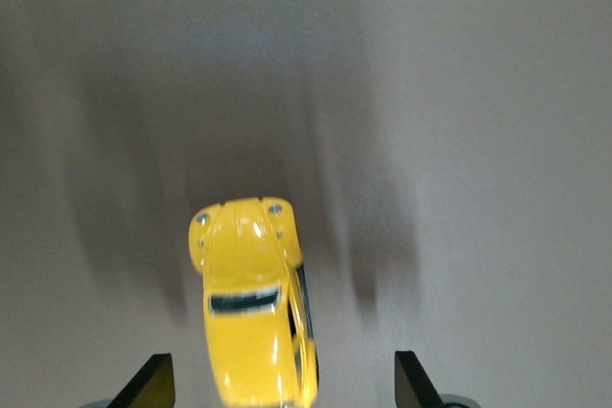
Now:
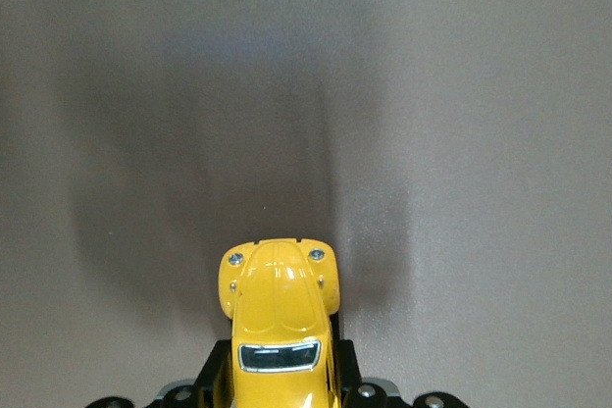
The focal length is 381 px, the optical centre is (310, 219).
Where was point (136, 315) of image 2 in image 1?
[151, 280]
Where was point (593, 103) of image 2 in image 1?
[560, 49]
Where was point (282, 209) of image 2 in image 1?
[276, 171]
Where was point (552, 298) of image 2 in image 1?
[536, 238]
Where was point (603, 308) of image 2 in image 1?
[585, 244]
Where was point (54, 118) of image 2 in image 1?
[63, 103]
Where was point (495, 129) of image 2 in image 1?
[469, 81]
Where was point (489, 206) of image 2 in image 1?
[469, 154]
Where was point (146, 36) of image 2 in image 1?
[140, 21]
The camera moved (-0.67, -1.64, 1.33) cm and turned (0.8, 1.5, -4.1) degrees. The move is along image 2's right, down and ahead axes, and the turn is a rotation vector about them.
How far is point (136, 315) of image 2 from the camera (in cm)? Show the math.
Match in image 1: (151, 280)
Lens distortion: small
Corrected for the turn = (151, 280) rotated by (-0.8, -1.5, 4.1) degrees = (135, 274)
Parallax in y = 274 - 315 = -41 px
Pixels from centre = 274 - 219 = 55 px
Depth = (focal length · move down - pixels from centre · move ahead) / parallax = (381 · (-1.64) - 55 · 1.33) / (-41) = (-624.84 - 73.15) / (-41) = -697.99 / (-41) = 17.0 cm
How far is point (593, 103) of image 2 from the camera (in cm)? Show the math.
Match in image 1: (560, 49)
Lens distortion: small
Corrected for the turn = (560, 49) rotated by (-0.8, -1.5, 4.1) degrees = (556, 76)
Parallax in x = 556 - 593 = -37 px
Pixels from centre = 556 - 310 = 246 px
Depth = (focal length · move right - pixels from centre · move ahead) / parallax = (381 · (-0.67) - 246 · 1.33) / (-37) = (-255.27 - 327.18) / (-37) = -582.45 / (-37) = 15.7 cm
